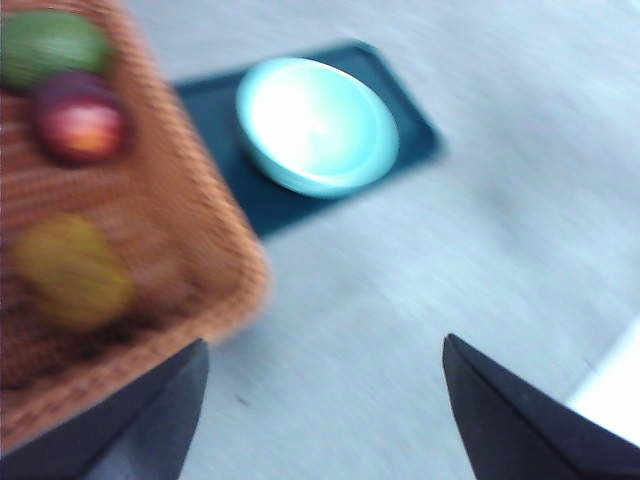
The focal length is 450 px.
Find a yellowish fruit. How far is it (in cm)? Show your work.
Location: (75, 271)
Edge pixels: (43, 220), (104, 324)
Span in pixels = sqrt((104 - 43)^2 + (324 - 220)^2) = 121 px
Real span: about 6.9 cm
Depth = focal length * real span / span in pixels = 450 * 6.9 / 121 = 25.7 cm
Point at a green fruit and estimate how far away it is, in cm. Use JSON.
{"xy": [50, 42], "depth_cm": 30.4}
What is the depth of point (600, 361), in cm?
42.6
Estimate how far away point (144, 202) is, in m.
0.34
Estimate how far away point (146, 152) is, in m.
0.33
